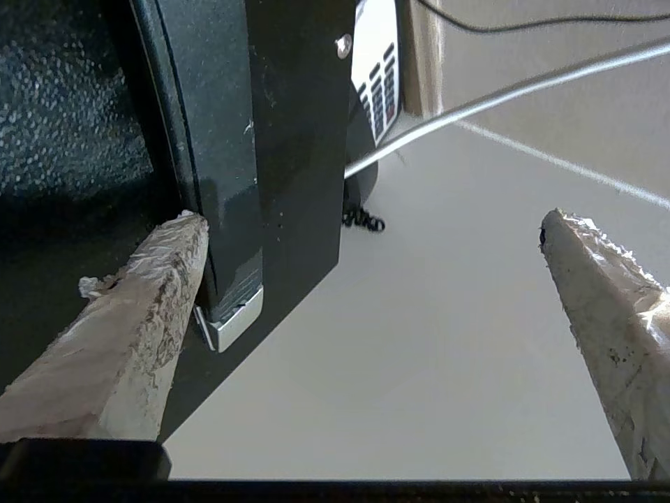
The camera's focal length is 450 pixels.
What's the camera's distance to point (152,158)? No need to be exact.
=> About 121 mm
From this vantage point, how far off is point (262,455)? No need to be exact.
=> About 447 mm
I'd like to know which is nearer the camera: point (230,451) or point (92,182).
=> Point (92,182)
